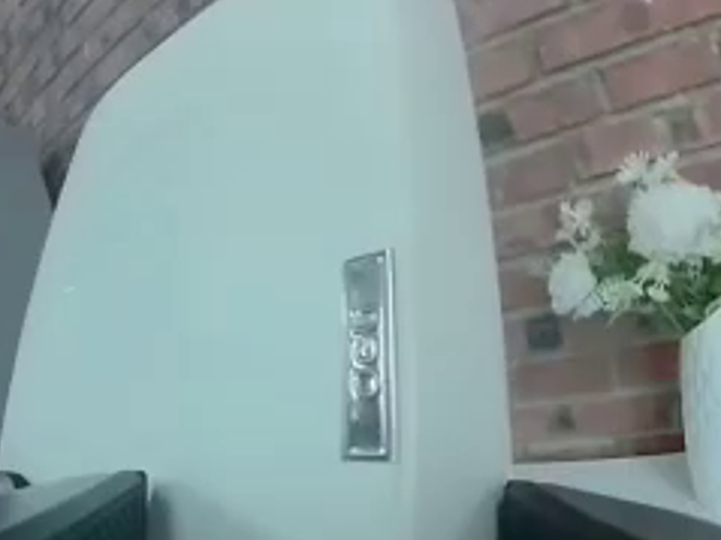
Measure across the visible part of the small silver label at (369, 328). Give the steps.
Actual span ~ 3.4 cm
Edge pixels: (369, 254), (369, 460)
Apparent span = 460 - 254 = 206 px
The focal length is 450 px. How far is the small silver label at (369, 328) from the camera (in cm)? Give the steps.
Distance from the camera = focal length * actual span / apparent span = 450 * 3.4 / 206 = 7.4 cm
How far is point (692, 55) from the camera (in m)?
0.342
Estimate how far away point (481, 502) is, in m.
0.075
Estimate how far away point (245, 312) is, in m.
0.093
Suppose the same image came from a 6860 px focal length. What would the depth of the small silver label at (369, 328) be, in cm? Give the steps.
Distance from the camera = focal length * actual span / apparent span = 6860 * 3.4 / 206 = 113.2 cm
